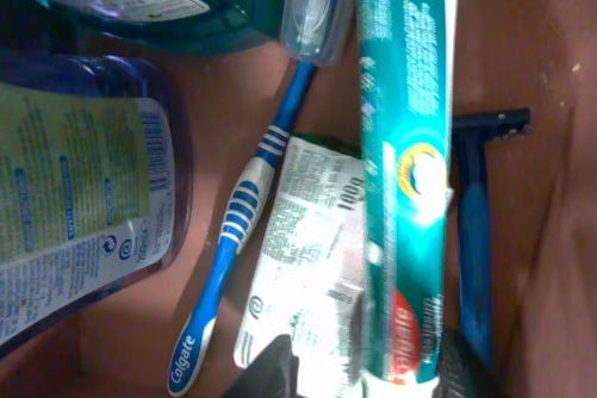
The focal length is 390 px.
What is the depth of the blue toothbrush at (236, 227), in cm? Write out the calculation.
Actual size ≈ 1.1 cm
Endpoints: (223, 222), (249, 232)
Size in the image = sqrt((249 - 223)^2 + (232 - 222)^2) = 28 px
Distance = focal length * actual size / size in the image = 390 * 1.1 / 28 = 15.3 cm
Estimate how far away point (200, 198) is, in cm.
15.9
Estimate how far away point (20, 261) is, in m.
0.083
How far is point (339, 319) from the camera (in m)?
0.129
